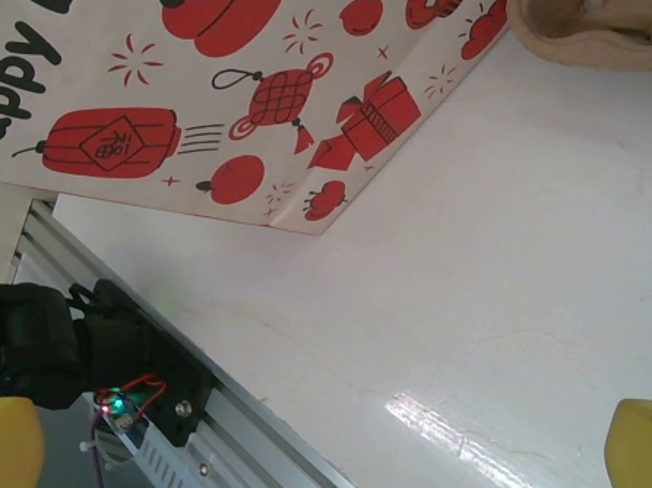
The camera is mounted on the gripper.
Depth of the spot at pixel (304, 234) from the viewer? Tell me briefly.
The spot at pixel (304, 234) sits 430 mm from the camera.
Give the depth of the spot at pixel (303, 304) relative to the camera. Answer in a sentence.
The estimated depth of the spot at pixel (303, 304) from the camera is 423 mm.
quick check: the spot at pixel (53, 371) or the spot at pixel (412, 390) closer to cam? Answer in a sentence.
In the comparison between the spot at pixel (53, 371) and the spot at pixel (412, 390), the closer to the camera is the spot at pixel (412, 390).
depth of the spot at pixel (174, 138)
Answer in a sentence.
The distance from the camera to the spot at pixel (174, 138) is 272 mm.
How far is the spot at pixel (146, 92) from where the picture was taken? Answer in a sentence.
Along the camera's viewing axis, the spot at pixel (146, 92) is 244 mm out.
How much is the distance from the spot at pixel (53, 371) to the spot at pixel (304, 234)? Answer in a sentence.
The distance separating the spot at pixel (53, 371) and the spot at pixel (304, 234) is roughly 212 mm.
